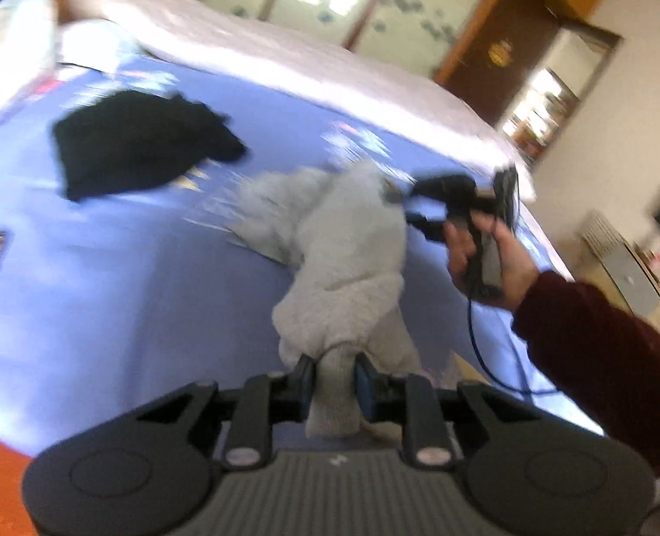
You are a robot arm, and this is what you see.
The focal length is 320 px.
[request] The point at x=509, y=203 and the point at x=510, y=332: distance in centimeters?
[reply] 29.0
[request] How far into the scene is the point at x=355, y=154, counting from the camera in centimeters?
[reply] 72.5
[request] From the camera's point of view, is the point at x=477, y=314 or the point at x=181, y=180 farther away?
[reply] point at x=477, y=314
[request] Farther one, the point at x=510, y=332 or the point at x=509, y=203?
[reply] point at x=510, y=332
[request] Quick one: depth of the point at x=108, y=314 in centimeters?
[reply] 24.7
[request] Camera distance of the point at x=472, y=374 in centimeters?
[reply] 38.6
[request] Work out how far the point at x=181, y=180 is from the point at x=472, y=374. (in centimeters)
[reply] 48.4
